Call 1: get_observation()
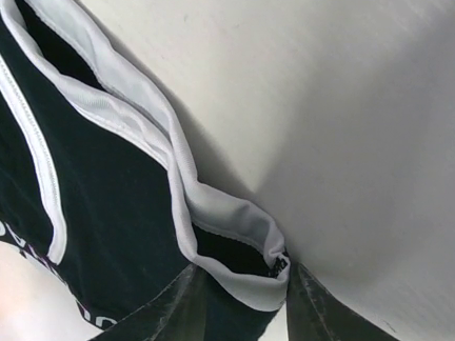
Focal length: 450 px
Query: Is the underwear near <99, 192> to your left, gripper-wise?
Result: Yes
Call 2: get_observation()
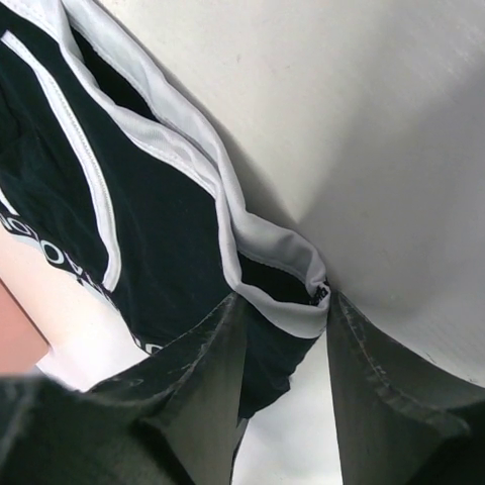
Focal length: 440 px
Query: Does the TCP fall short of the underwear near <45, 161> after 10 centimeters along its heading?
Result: No
